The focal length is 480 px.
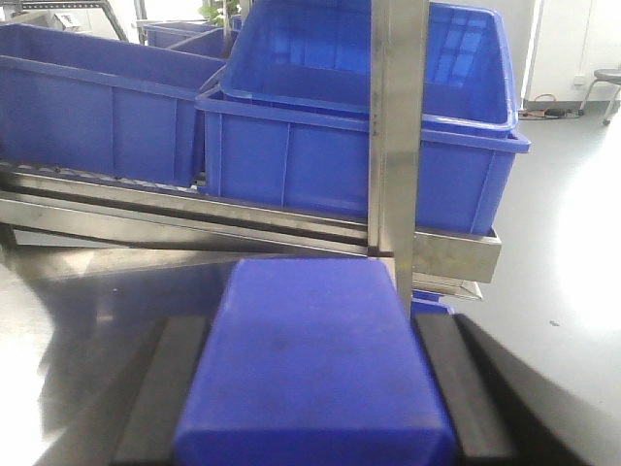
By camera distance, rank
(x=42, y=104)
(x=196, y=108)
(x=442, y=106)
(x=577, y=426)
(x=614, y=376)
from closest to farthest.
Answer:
(x=577, y=426)
(x=196, y=108)
(x=42, y=104)
(x=442, y=106)
(x=614, y=376)

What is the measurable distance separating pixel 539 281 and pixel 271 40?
4.898 feet

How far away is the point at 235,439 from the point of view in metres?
0.07

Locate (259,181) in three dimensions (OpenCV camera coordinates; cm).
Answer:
(-7.5, -5.3, 71.6)

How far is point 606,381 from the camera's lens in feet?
4.51

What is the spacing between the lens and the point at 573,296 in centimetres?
176.6

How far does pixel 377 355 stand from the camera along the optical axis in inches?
3.53

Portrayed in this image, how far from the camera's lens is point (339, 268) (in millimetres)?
121

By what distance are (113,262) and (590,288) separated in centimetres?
175.4

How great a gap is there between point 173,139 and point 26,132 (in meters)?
0.23

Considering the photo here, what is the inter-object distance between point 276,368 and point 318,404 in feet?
0.04

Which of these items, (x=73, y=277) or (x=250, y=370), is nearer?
(x=250, y=370)

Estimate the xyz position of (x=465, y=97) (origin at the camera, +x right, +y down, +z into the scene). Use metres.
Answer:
(0.293, -0.226, 0.915)

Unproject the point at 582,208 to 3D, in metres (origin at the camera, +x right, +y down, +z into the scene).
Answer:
(1.398, -0.043, 2.489)

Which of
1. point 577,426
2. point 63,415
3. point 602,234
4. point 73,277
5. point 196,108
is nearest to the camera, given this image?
point 577,426

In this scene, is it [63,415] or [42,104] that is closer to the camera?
[63,415]

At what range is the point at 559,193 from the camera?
8.815 ft

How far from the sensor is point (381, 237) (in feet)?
2.14

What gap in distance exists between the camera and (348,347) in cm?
9.3

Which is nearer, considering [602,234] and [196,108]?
[196,108]

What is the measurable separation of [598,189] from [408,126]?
258.9cm

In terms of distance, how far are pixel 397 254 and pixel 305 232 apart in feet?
0.46

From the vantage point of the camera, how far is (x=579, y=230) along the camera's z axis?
88.96 inches
